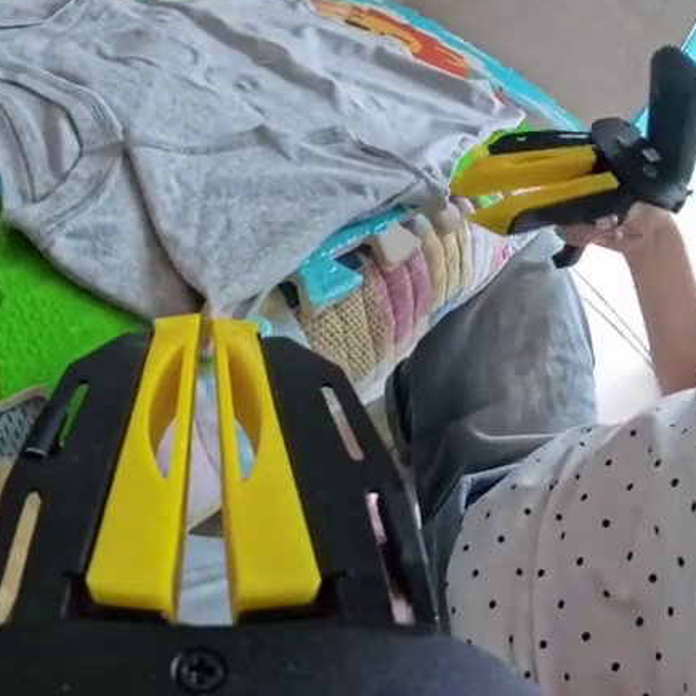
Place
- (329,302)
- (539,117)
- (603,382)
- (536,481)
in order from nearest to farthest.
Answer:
(329,302) < (536,481) < (539,117) < (603,382)

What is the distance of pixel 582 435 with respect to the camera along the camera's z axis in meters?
0.567

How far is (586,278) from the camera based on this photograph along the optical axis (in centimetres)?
258.4

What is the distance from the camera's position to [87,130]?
31.9 centimetres

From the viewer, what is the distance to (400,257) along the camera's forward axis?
0.433 metres

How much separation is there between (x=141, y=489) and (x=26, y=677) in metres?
0.037

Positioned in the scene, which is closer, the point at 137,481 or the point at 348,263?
the point at 137,481

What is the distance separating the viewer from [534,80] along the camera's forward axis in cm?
198.0

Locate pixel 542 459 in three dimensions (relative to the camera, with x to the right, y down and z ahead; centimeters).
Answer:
(25.1, 13.9, 55.7)

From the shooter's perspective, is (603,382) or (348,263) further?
(603,382)

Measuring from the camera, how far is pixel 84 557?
0.058 meters

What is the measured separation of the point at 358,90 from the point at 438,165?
6.95 inches

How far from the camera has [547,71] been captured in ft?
6.328

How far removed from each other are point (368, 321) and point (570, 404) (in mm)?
502

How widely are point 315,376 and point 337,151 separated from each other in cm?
39.9

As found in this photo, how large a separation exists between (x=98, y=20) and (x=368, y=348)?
592mm

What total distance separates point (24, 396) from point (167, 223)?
0.524 ft

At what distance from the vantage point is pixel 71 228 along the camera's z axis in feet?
0.843

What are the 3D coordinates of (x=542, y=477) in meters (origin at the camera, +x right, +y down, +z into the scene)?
(0.233, 0.148, 0.512)

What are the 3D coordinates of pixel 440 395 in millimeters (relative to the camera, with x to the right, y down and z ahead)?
(173, 87, 851)

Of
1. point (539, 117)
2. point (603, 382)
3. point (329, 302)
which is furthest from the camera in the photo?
point (603, 382)

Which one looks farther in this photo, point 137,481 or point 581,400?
point 581,400

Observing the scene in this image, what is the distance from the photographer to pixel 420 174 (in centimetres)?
46.1
